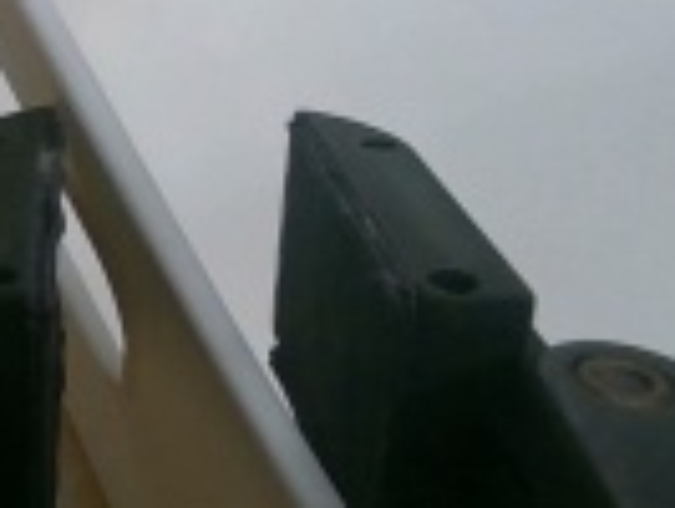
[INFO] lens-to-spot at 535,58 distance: 9 inches
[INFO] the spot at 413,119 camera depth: 9 inches
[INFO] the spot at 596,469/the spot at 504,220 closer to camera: the spot at 596,469
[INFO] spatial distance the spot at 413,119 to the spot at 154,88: 2 inches
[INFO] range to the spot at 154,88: 8 inches
